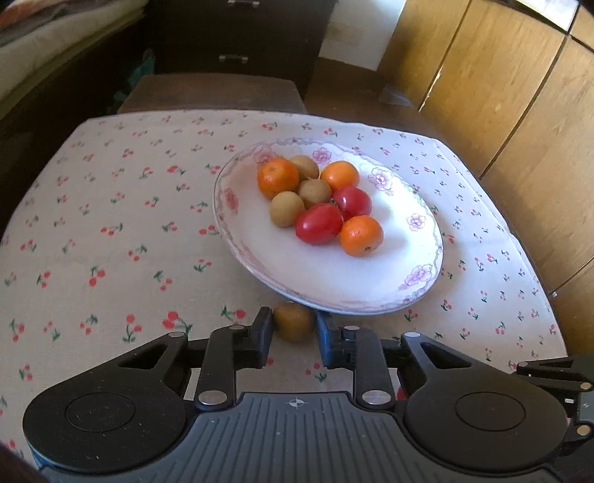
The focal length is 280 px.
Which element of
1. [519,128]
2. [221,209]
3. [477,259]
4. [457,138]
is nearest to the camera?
[221,209]

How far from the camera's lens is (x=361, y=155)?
264 millimetres

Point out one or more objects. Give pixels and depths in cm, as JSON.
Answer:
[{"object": "kiwi", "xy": [293, 321], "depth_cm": 14.7}]

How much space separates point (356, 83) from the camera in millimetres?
1200

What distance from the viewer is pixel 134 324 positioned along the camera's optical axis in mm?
145

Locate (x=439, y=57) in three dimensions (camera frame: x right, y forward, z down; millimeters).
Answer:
(549, 764, -739)

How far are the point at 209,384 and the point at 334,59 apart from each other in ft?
4.686

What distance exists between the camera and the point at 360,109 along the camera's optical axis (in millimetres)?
1062

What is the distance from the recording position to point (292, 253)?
0.658 ft

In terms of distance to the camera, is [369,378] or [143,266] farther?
[143,266]

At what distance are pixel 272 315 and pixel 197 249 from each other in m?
0.082

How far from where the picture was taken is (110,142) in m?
0.245

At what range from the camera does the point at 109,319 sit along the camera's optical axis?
0.464 ft

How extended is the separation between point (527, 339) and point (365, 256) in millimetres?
211

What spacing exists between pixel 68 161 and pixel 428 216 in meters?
0.368

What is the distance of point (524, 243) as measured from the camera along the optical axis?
57.7 centimetres

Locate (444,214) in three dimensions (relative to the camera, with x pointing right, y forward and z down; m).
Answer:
(0.174, 0.292, -0.043)

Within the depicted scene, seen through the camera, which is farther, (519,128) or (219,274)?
(519,128)
